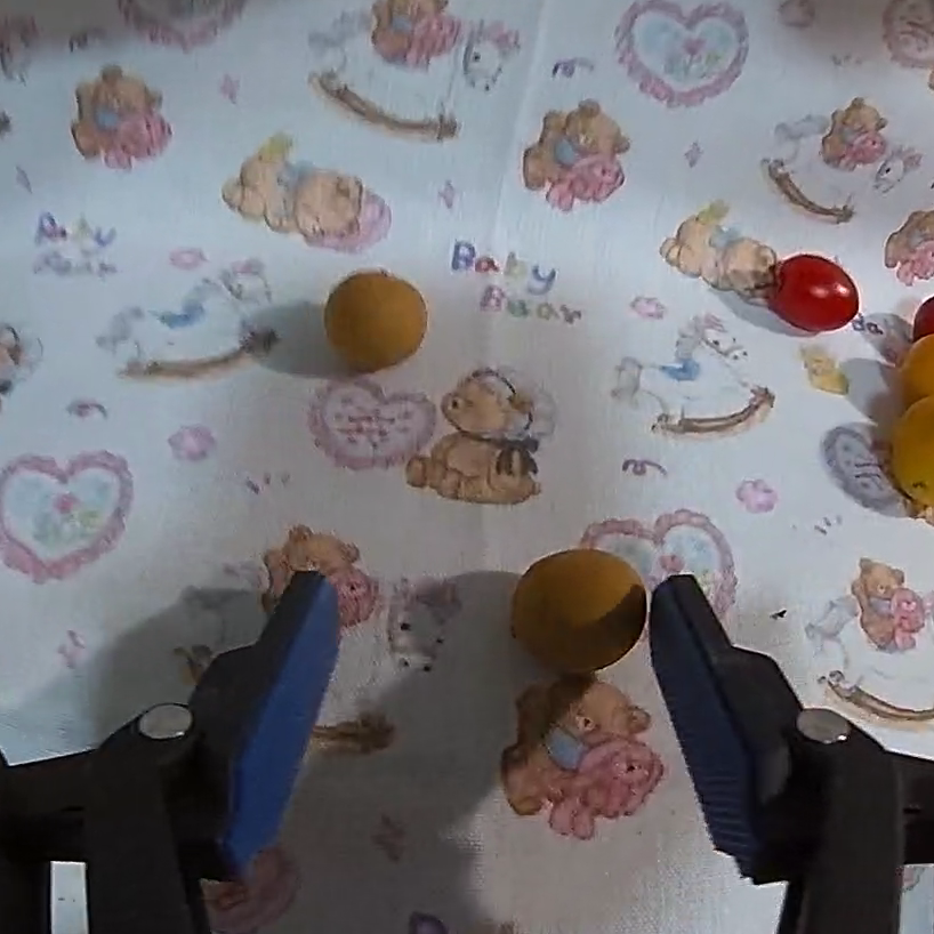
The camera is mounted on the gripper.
Query: Scanning the image like a line of Arabic text, which would you come to first, the small red fruit seen at <813, 296> or the small brown round fruit seen at <376, 321>? Format: JSON
Result: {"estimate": "the small red fruit"}
Query: A vertical partition drawn in the image halfway between the small red fruit seen at <813, 296> and the small brown round fruit seen at <376, 321> splits the picture in two. Which part holds the small brown round fruit seen at <376, 321>: right or left? Format: JSON
Result: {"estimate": "left"}
